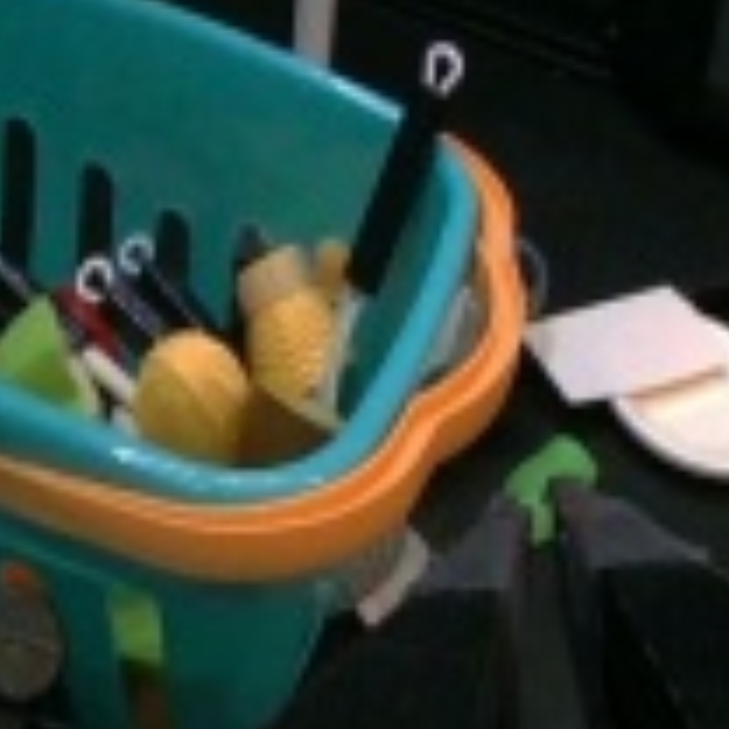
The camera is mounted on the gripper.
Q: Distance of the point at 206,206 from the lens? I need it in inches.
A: 18.1 inches.
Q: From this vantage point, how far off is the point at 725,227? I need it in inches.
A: 25.4 inches.
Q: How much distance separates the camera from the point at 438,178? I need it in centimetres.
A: 38.1 centimetres.
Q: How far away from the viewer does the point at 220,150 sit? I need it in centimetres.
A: 45.4 centimetres.
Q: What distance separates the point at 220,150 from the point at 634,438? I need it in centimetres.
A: 21.6 centimetres.
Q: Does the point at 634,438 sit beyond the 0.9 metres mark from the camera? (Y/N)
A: N.
